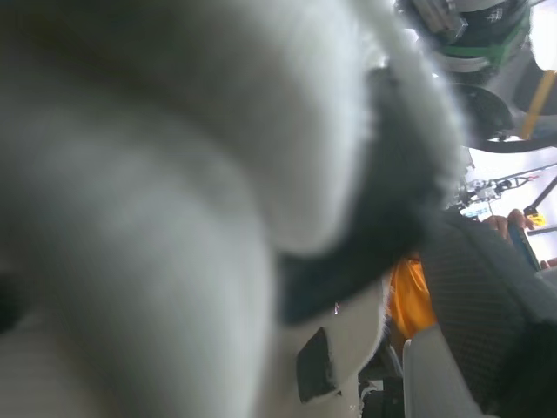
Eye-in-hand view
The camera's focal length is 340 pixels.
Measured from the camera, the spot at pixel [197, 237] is 0.069 metres away.
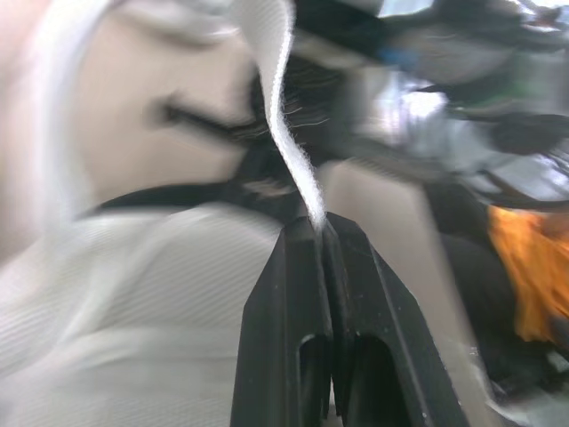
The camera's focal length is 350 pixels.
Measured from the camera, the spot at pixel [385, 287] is 0.065 metres away.
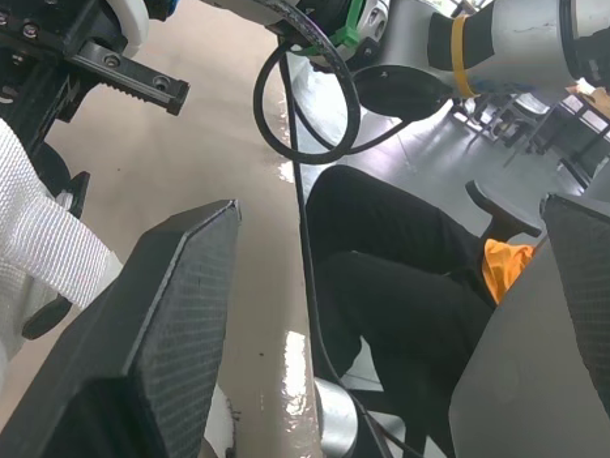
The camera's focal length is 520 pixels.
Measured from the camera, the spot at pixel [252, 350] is 0.267 metres away.
